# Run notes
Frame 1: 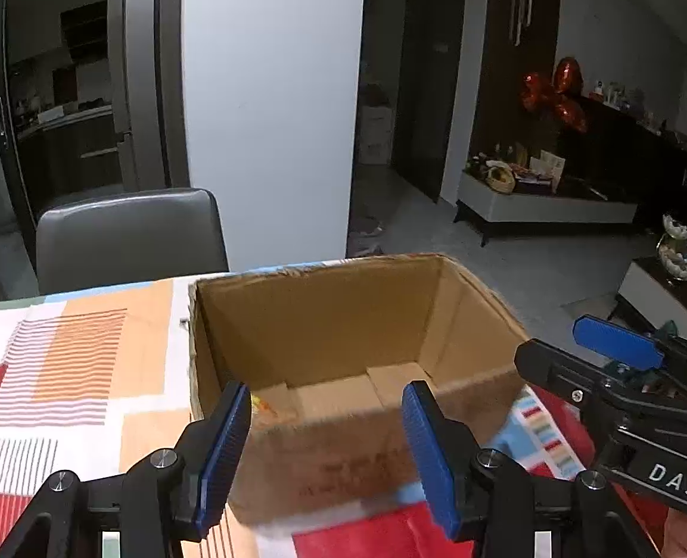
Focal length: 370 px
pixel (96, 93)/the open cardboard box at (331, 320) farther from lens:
pixel (96, 93)
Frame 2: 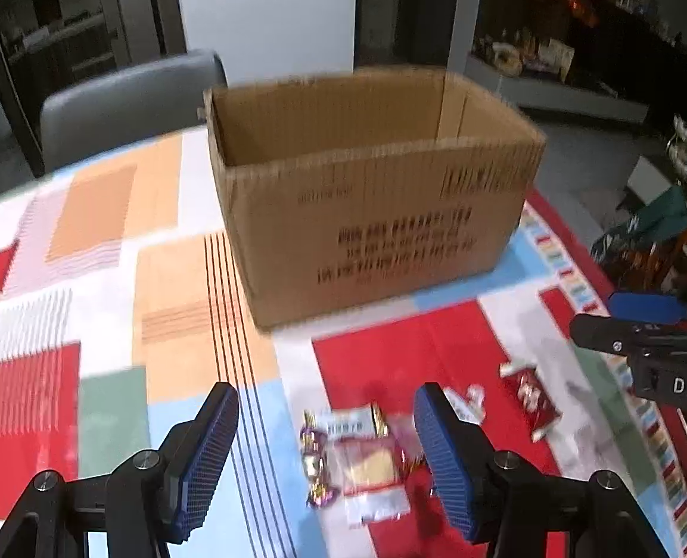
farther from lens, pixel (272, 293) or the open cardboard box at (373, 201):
pixel (272, 293)
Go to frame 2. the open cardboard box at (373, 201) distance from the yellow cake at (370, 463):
0.171 m
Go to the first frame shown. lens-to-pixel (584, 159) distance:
2.395 m
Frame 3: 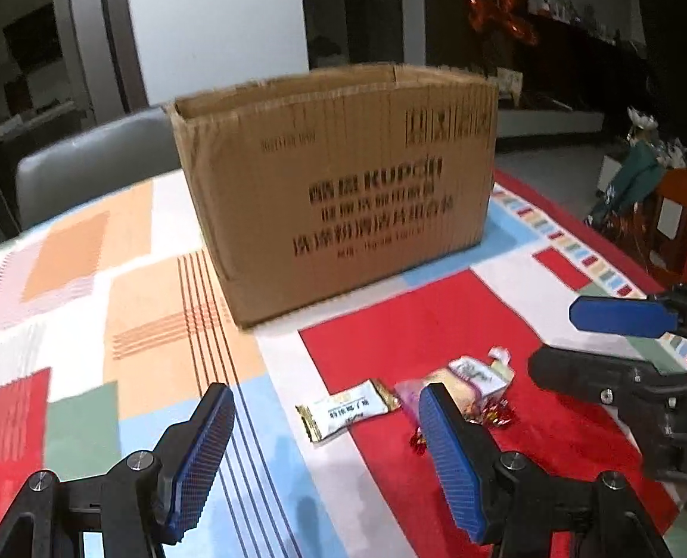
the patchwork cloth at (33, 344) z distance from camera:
0.251 m
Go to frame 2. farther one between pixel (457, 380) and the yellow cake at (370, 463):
pixel (457, 380)
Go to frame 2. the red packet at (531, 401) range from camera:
0.247 m
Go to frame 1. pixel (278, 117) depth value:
1.137 m
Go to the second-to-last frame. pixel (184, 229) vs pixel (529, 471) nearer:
pixel (529, 471)
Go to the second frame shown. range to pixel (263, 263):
0.229 m
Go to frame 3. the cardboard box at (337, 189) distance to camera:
0.225 m
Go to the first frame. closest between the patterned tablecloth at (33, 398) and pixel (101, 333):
the patterned tablecloth at (33, 398)
